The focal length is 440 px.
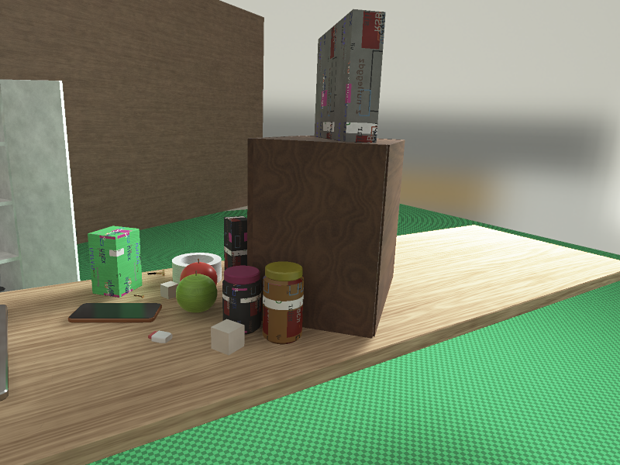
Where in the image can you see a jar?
[242,297]

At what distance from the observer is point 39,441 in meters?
0.503

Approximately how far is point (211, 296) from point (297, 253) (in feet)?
0.632

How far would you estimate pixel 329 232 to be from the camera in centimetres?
75.5

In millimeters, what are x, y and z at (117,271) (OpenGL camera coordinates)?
(-389, -79, -896)

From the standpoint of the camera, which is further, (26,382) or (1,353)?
(1,353)

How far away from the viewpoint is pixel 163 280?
1.018 m

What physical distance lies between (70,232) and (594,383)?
2.497 m

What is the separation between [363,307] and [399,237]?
76.6cm

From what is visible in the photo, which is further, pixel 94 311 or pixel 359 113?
pixel 94 311

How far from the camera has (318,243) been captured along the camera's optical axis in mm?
765

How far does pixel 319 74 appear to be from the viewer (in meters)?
0.950

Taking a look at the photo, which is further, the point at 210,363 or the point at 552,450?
the point at 552,450

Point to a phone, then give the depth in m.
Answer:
(115, 312), 0.821 m

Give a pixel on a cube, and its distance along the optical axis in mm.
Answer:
(168, 290), 907 mm

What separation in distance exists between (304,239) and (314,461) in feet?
3.636

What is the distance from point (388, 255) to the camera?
2.955 feet

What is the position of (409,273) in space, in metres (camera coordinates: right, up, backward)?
(0.253, -0.105, -1.127)

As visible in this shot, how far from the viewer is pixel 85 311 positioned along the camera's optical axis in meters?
0.822

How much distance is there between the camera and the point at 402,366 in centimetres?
218.4
